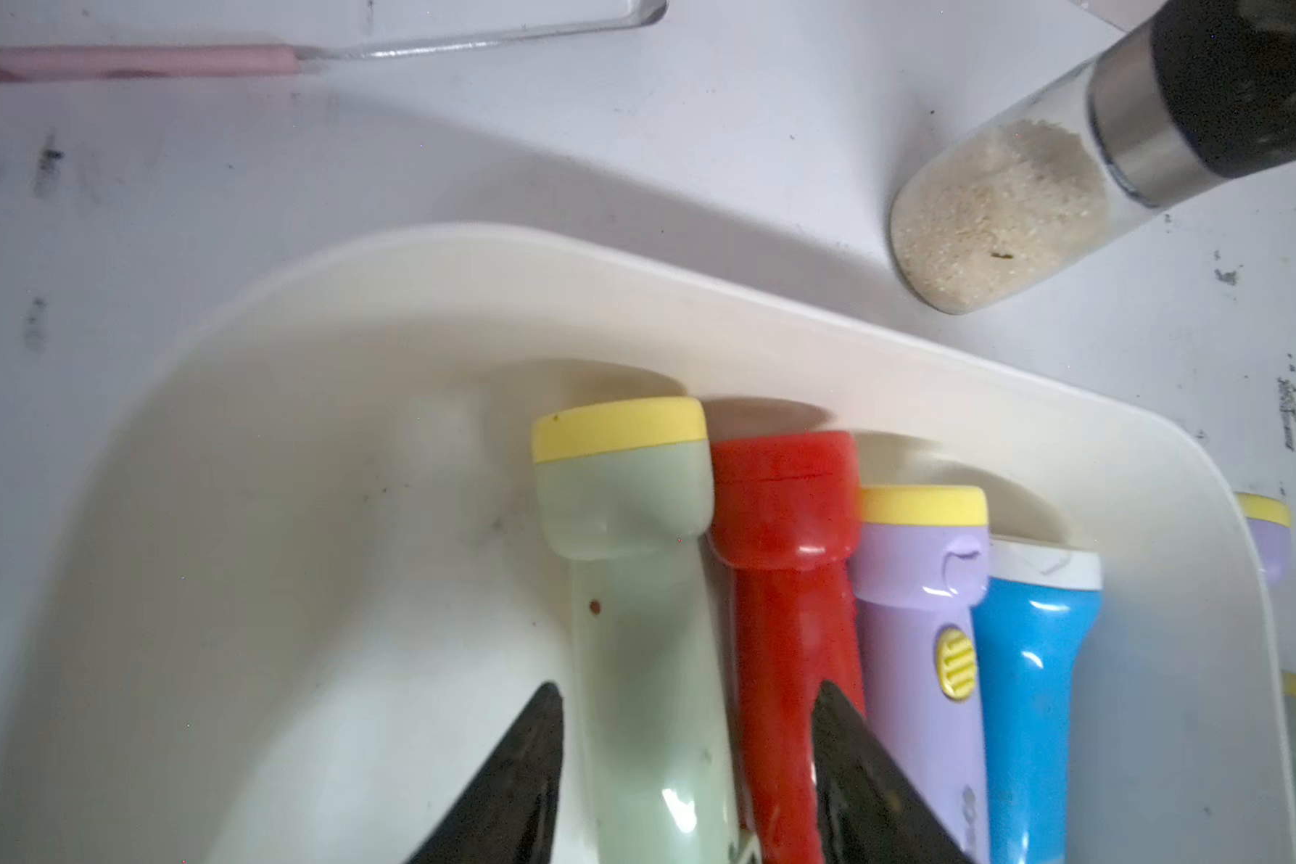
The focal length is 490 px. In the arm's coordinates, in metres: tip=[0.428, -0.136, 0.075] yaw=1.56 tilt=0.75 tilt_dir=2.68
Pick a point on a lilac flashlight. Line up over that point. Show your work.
Lilac flashlight: pixel (919, 603)
Where the gripper would land: (655, 676)
Gap right in the picture ≈ 0.078 m
Gap up in the picture ≈ 0.011 m
Picture right, in the arm's axes = (cos(yaw), sin(yaw)) = (cos(1.56), sin(1.56)) = (0.011, 1.000)
Picture up, in the arm's axes = (-sin(yaw), cos(yaw)) = (-1.000, 0.011)
Move = gap right × picture right + gap up × picture up = 0.078 × (0.011, 1.000) + 0.011 × (-1.000, 0.011) = (-0.010, 0.078) m
Target = tip + move = (0.428, -0.136) + (-0.010, 0.078) = (0.418, -0.058) m
Length of the move = √((-0.010)² + 0.078²) = 0.079 m
Lined up before the move (within 0.02 m)? 0.079 ≥ 0.02, so no
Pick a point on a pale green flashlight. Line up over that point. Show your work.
Pale green flashlight: pixel (632, 603)
Where the gripper would land: (655, 676)
Gap right in the picture ≈ -0.005 m
Gap up in the picture ≈ 0.015 m
Picture right, in the arm's axes = (cos(yaw), sin(yaw)) = (cos(1.56), sin(1.56)) = (0.011, 1.000)
Picture up, in the arm's axes = (-sin(yaw), cos(yaw)) = (-1.000, 0.011)
Move = gap right × picture right + gap up × picture up = -0.005 × (0.011, 1.000) + 0.015 × (-1.000, 0.011) = (-0.015, -0.005) m
Target = tip + move = (0.428, -0.136) + (-0.015, -0.005) = (0.413, -0.141) m
Length of the move = √((-0.015)² + (-0.005)²) = 0.016 m
Lined up before the move (within 0.02 m)? 0.016 < 0.02, so yes
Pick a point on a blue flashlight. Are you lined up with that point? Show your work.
Blue flashlight: pixel (1038, 664)
Where the gripper would land: (655, 676)
Gap right in the picture ≈ 0.127 m
Gap up in the picture ≈ -0.010 m (measured in the arm's xy plane; from this camera angle, the point appears above the landing spot)
Picture right, in the arm's axes = (cos(yaw), sin(yaw)) = (cos(1.56), sin(1.56)) = (0.011, 1.000)
Picture up, in the arm's axes = (-sin(yaw), cos(yaw)) = (-1.000, 0.011)
Move = gap right × picture right + gap up × picture up = 0.127 × (0.011, 1.000) + (-0.010) × (-1.000, 0.011) = (0.011, 0.127) m
Target = tip + move = (0.428, -0.136) + (0.011, 0.127) = (0.439, -0.009) m
Length of the move = √(0.011² + 0.127²) = 0.127 m
Lined up (within 0.02 m)? 0.127 ≥ 0.02, so no
